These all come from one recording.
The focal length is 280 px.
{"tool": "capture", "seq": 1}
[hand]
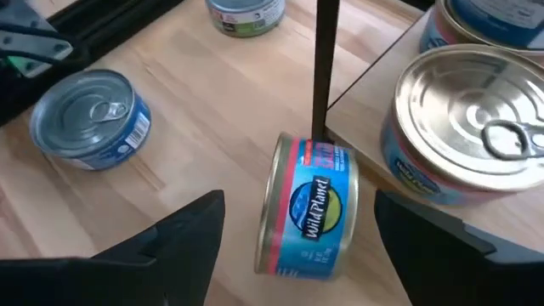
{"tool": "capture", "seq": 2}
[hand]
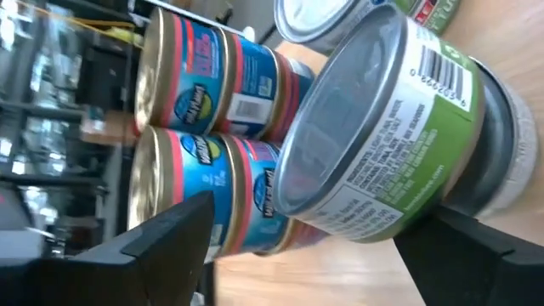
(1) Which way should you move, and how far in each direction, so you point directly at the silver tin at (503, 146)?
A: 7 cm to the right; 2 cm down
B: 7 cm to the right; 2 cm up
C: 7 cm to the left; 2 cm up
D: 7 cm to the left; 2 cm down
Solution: B
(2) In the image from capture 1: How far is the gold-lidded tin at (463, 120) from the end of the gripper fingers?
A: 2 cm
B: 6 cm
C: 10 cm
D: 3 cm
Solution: C
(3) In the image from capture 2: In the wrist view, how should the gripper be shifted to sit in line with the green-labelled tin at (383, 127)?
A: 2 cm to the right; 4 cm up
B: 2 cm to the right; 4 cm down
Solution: A
